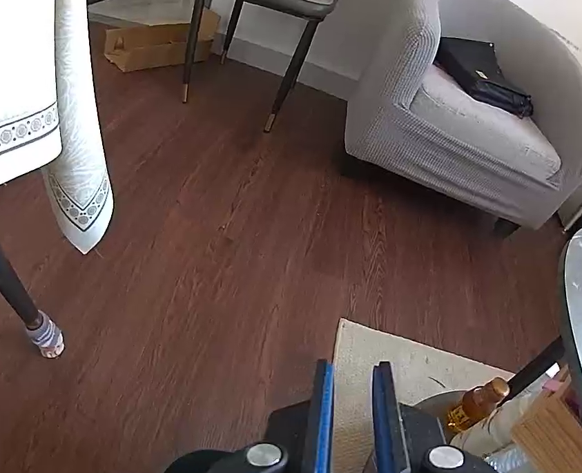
[request] Report the depth value at the spot at pixel [431, 43].
[reply] 877 mm
[request] Along the viewing direction, how far away is the spot at pixel [383, 251]?
[reply] 1073 mm
[request] Give the depth of the spot at pixel [30, 422] relative to the camera.
[reply] 537 mm
[request] From this vantage point, how far off is the spot at pixel [302, 218]?
[reply] 1067 mm
[request] For the spot at pixel [33, 260] and the spot at pixel [225, 52], which is farther from the camera?
[reply] the spot at pixel [225, 52]
[request] What's the depth of the spot at pixel [415, 282] in this frame?
[reply] 1026 mm
